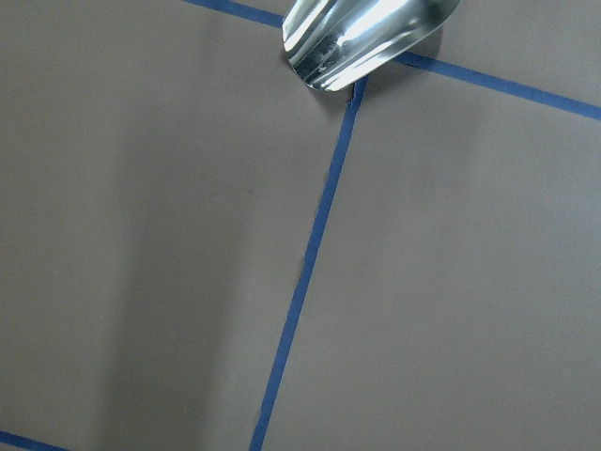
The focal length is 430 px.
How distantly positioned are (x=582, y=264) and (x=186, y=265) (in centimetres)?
33.3

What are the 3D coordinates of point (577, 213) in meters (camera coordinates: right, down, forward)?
(0.231, -0.009, 0.362)

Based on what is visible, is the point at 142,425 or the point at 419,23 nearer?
the point at 419,23

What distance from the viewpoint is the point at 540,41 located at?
0.35 metres

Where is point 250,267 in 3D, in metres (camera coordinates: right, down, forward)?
(-0.043, 0.036, 0.365)

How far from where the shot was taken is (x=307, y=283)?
0.37 m

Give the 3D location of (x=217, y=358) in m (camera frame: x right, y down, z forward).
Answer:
(-0.072, 0.115, 0.370)

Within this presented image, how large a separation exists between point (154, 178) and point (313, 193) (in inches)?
5.21

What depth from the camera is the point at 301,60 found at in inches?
13.45

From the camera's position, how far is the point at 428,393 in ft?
1.22

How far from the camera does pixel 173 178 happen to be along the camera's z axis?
360mm

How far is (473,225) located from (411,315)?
9.1 centimetres

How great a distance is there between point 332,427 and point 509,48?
1.147ft

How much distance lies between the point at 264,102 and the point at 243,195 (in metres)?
0.08

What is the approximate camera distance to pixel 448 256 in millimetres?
364

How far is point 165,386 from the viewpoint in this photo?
0.37 meters

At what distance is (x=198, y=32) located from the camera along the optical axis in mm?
352

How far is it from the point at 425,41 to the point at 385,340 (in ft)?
0.82

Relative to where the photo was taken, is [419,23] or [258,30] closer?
[419,23]

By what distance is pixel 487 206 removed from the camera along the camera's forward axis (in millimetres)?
361
